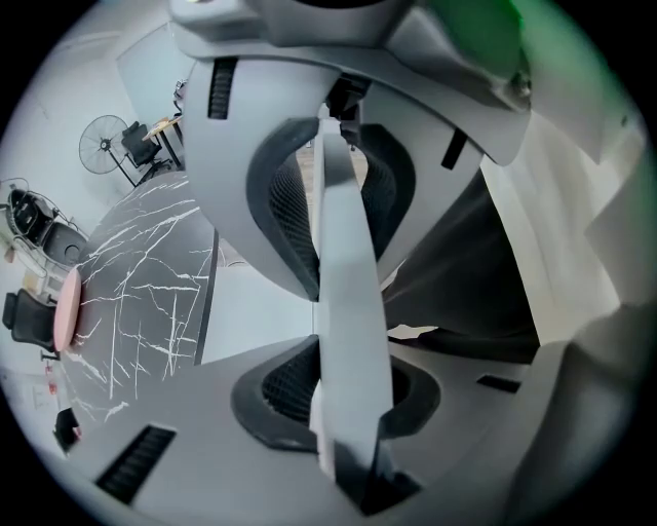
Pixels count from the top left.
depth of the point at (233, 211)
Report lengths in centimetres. approx. 6.2 cm
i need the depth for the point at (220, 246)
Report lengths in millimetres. approx. 996 mm
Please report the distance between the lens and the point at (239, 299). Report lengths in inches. approx. 32.5 in
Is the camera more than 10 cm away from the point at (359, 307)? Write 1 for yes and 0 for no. 0
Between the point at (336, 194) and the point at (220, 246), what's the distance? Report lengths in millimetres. approx. 1235 mm
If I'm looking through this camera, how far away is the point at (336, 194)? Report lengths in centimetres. approx. 6.6 cm
